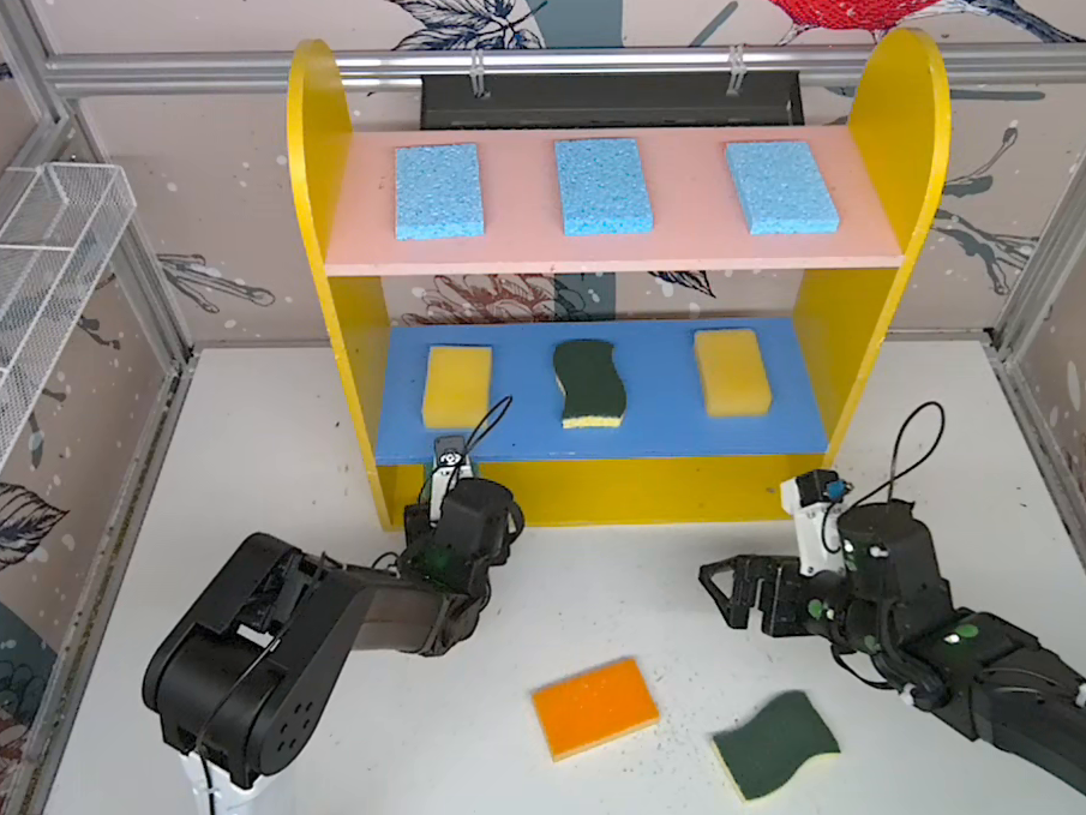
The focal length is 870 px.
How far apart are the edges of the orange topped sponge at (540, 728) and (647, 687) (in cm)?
11.7
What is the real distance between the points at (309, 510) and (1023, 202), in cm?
96.9
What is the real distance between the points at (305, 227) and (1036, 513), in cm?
91.2
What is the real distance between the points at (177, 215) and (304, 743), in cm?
78.2
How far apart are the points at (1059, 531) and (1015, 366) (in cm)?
31.5
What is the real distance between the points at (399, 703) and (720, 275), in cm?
70.3
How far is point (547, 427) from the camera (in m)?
0.956
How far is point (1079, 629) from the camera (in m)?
0.964
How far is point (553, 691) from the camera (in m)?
0.902
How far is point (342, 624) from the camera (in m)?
0.529
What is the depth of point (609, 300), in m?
1.233
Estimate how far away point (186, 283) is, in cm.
119.9
